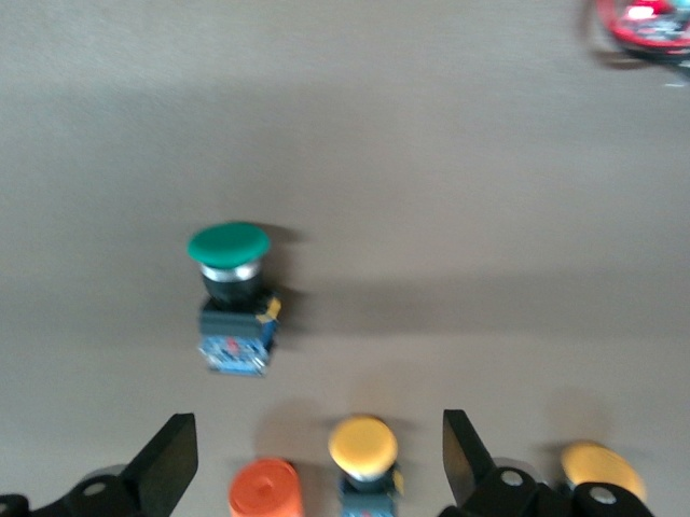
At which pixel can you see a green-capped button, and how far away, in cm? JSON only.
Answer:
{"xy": [232, 291], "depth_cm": 20.9}

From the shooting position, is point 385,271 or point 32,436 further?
point 32,436

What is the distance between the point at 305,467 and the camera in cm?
29.2

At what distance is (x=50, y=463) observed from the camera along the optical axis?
0.32 meters

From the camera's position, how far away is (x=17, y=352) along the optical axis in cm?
27.4

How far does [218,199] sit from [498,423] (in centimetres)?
21.3

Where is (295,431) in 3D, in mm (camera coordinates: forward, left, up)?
(278, 35, -112)

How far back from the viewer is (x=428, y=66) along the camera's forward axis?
0.18 m

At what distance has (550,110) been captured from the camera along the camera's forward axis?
18.3 centimetres

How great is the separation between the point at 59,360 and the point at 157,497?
20.6cm

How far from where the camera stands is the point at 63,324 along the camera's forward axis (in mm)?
260

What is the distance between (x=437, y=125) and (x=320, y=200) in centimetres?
6.6

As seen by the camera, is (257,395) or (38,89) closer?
(38,89)

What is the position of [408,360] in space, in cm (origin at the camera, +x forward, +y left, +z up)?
(24.5, -3.5, -5.7)

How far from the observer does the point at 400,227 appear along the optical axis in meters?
0.21

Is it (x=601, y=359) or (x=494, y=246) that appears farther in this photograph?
(x=601, y=359)

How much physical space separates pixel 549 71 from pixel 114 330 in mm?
274

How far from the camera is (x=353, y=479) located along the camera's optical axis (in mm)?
255
